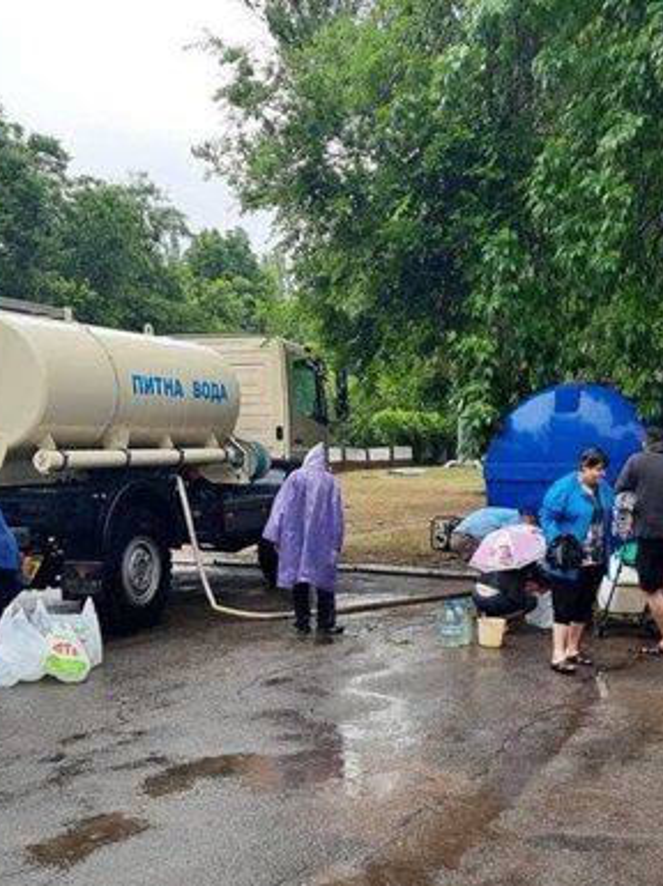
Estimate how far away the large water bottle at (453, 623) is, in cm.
937.5
